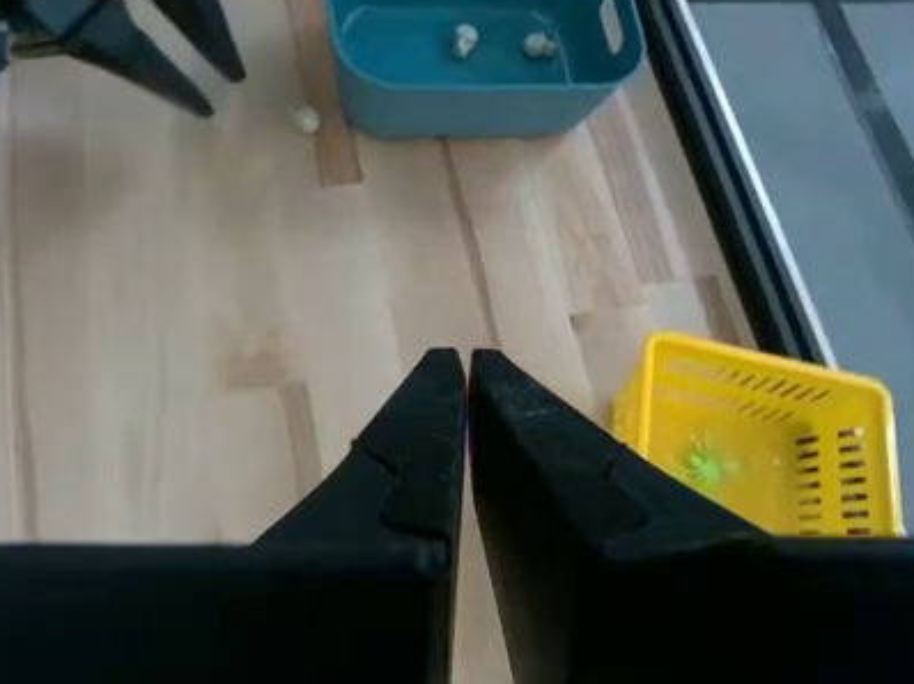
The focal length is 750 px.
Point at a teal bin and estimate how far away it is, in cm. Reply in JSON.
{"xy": [421, 90], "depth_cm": 33.9}
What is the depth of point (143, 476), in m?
0.31
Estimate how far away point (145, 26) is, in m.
0.39
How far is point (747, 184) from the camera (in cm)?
39.8
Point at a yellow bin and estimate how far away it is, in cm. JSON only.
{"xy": [763, 428], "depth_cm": 35.4}
